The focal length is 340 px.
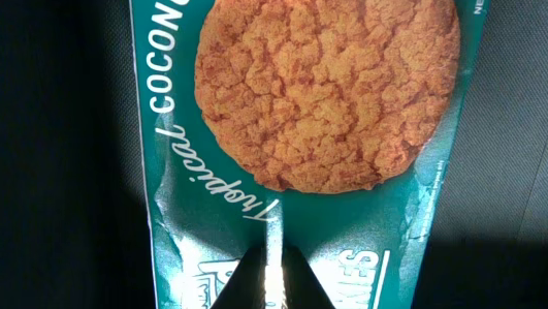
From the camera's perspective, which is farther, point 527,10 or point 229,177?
point 527,10

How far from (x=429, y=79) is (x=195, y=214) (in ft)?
0.215

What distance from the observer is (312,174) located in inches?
3.29

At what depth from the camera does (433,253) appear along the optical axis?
5.98 inches

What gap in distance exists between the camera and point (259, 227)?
0.290ft

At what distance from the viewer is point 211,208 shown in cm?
8.7

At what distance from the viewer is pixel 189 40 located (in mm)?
72

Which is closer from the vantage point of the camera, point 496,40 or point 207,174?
point 207,174

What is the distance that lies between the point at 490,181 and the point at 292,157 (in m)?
0.105

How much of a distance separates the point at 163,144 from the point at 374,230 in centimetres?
5.9

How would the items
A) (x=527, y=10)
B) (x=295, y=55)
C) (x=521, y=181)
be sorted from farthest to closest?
(x=521, y=181) > (x=527, y=10) > (x=295, y=55)

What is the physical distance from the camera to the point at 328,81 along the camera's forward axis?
7.5 cm

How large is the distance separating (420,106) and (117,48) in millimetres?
94

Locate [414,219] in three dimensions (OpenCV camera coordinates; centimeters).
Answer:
(3.8, 1.7, 9.1)

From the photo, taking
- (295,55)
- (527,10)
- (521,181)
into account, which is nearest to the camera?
(295,55)

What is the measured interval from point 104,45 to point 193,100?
5.4 centimetres

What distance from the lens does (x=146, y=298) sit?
0.146 meters

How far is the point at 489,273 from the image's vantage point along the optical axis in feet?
0.521

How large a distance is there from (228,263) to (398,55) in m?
0.068

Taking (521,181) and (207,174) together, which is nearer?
(207,174)

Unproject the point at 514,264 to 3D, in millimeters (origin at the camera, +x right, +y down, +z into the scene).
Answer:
(112, 51, 158)

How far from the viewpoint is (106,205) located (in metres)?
0.127

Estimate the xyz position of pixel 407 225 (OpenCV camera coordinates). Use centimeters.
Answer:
(3.6, 1.9, 9.1)
